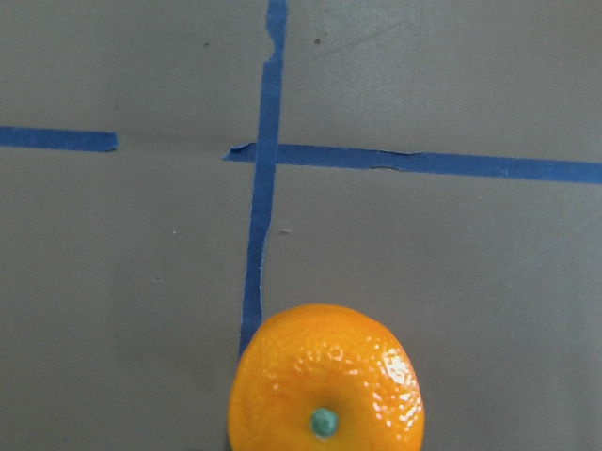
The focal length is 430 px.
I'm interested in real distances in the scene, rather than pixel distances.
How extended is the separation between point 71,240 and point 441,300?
0.578ft

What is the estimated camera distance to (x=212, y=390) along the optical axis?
0.652ft

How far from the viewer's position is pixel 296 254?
204 millimetres

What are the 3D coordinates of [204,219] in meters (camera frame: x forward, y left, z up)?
(0.206, 0.046, 0.002)

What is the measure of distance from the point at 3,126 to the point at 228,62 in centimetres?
11.4

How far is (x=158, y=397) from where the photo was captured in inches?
7.83

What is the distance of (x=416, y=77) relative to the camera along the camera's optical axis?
212mm

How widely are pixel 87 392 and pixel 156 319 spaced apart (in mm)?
45

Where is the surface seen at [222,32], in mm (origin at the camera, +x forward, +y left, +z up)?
(215, 39, 95)

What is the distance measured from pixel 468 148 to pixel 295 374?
0.134 m

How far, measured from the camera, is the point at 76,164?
0.210m

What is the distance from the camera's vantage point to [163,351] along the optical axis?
0.201 m

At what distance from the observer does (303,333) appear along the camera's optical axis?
0.153m

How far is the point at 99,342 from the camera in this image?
0.661ft

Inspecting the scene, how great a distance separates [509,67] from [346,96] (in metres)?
0.081

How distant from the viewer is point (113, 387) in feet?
0.655

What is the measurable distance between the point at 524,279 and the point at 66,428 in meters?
0.222

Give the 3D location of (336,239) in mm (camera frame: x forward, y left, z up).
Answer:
(204, -16, -7)
